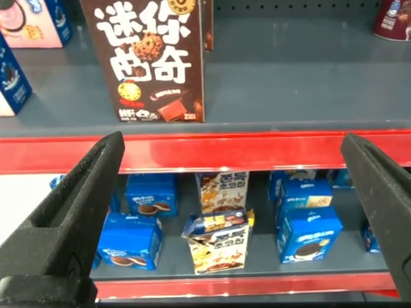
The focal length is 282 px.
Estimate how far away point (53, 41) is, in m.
0.398
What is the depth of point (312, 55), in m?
0.369
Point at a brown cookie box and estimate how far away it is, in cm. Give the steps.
Pixel: (155, 60)
Edges: (99, 61), (202, 61)
Size in the image = 202 − 99 = 103 px
True size ≈ 9.8 cm
Depth = focal length × true size / size in the image = 282 × 9.8 / 103 = 26.8 cm
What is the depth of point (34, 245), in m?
0.071
